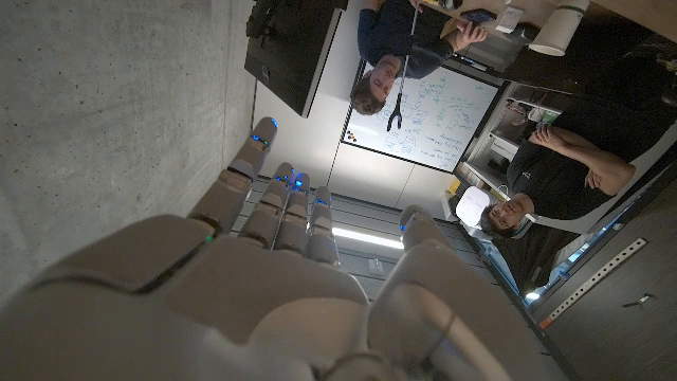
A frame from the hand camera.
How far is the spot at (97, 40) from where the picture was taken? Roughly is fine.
0.6 m, roughly.
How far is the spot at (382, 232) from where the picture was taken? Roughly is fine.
2.4 m, roughly.
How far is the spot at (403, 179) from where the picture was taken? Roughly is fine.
2.6 m, roughly.
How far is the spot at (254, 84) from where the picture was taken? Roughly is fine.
2.1 m, roughly.
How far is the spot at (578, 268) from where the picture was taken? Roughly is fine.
1.8 m, roughly.
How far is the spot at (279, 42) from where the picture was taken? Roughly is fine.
0.9 m, roughly.
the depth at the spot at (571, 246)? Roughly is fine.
It's roughly 1.8 m from the lens.
